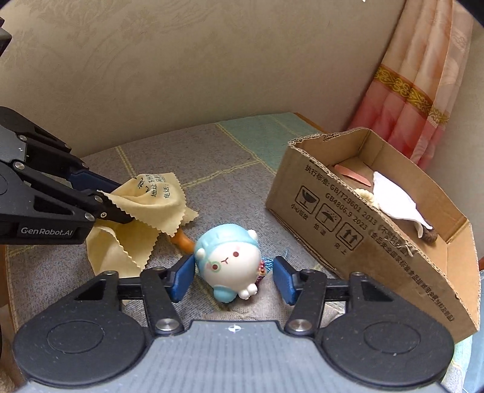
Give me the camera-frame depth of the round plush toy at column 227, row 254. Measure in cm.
12.5 cm, roughly.
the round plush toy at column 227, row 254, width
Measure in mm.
It measures about 38 mm.
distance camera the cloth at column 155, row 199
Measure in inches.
I'd say 6.4 in.
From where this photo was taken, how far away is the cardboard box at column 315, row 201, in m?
Depth: 0.179 m.
